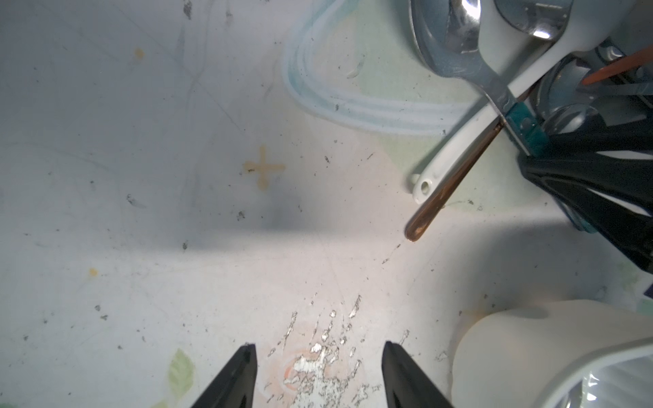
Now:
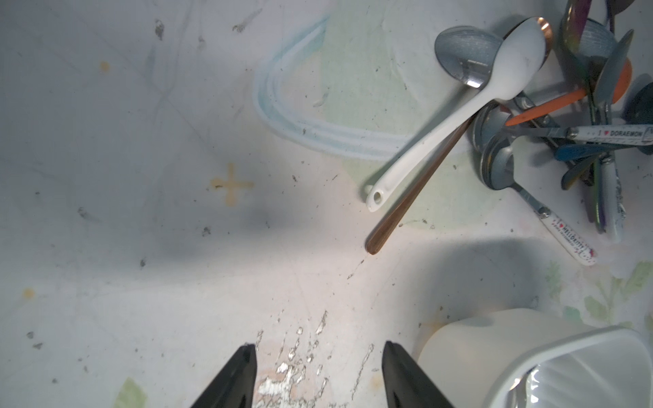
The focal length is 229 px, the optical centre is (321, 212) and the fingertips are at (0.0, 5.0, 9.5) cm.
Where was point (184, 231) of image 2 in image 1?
[220, 216]
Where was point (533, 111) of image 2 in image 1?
[622, 62]
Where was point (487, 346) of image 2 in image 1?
[540, 341]
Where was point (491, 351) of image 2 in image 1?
[545, 347]
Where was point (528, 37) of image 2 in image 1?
out of view
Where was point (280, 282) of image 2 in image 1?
[313, 266]
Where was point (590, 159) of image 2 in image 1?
out of view
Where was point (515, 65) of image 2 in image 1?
[600, 5]
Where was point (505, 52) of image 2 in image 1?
out of view
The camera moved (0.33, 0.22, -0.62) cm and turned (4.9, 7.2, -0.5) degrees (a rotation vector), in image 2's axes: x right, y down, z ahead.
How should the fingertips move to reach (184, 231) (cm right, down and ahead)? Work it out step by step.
Same point in image 1: (220, 216)
Lens distortion: small
Without the rotation = (220, 216) rotated by (-4.9, -7.2, 0.5) degrees = (183, 236)
Shift in y = 236 - 231 = 5 px, too small to triangulate
Depth: about 13.3 cm
Right of the camera = (x - centre x) * depth / focal length = (184 - 321) * 13.3 / 229 = -8.0 cm
Down from the camera = (y - centre y) * depth / focal length = (231 - 212) * 13.3 / 229 = 1.1 cm
Offset = (right, down, depth) - fingertips = (-8.0, 1.1, 13.3) - (0.0, 5.0, 9.5) = (-8.0, -3.9, 3.8) cm
Between the fingers? no
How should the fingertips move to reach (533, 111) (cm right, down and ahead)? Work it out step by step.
Same point in image 1: (622, 62)
Lens distortion: small
Without the rotation = (622, 62) rotated by (-4.9, -7.2, 0.5) degrees = (545, 108)
Shift in x = 545 - 533 = 12 px
Pixels from centre = 545 - 321 = 224 px
Depth = (focal length * move right - pixels from centre * move ahead) / shift = (229 * 0.33 - 224 * (-0.62)) / 12 = (75.57 - (-138.88)) / 12 = 214.45 / 12 = 17.9 cm
Right of the camera: about 16.6 cm
Down from the camera: about -7.5 cm
Offset = (right, down, depth) - fingertips = (16.6, -7.5, 17.9) - (0.0, 5.0, 9.5) = (16.6, -12.5, 8.4) cm
Between the fingers? no
